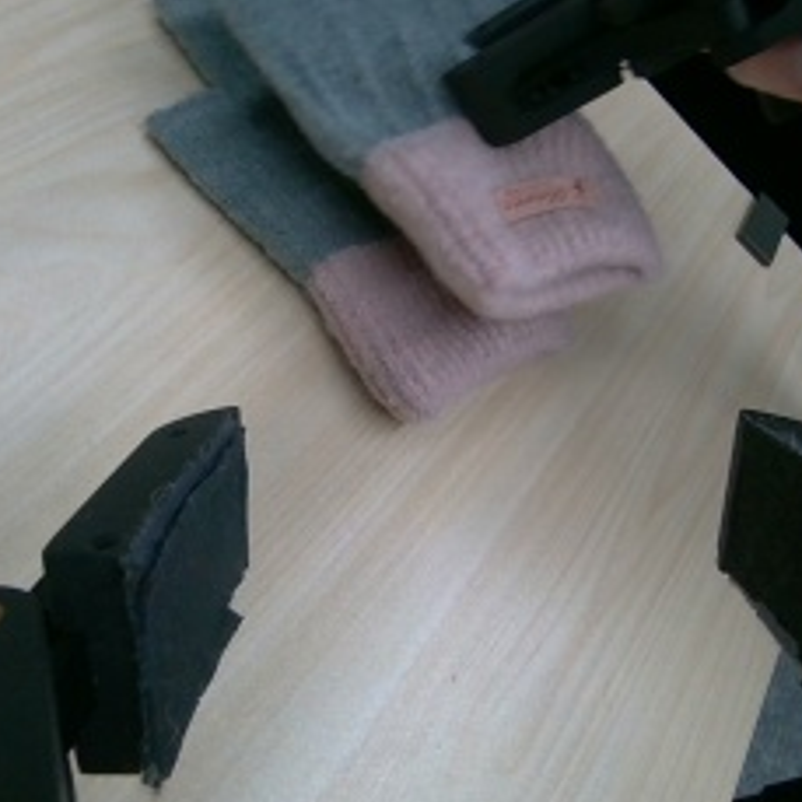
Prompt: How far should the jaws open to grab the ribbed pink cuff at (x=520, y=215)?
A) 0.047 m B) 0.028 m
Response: A) 0.047 m

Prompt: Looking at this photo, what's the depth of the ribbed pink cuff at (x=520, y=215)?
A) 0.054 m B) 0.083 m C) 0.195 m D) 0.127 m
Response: C) 0.195 m

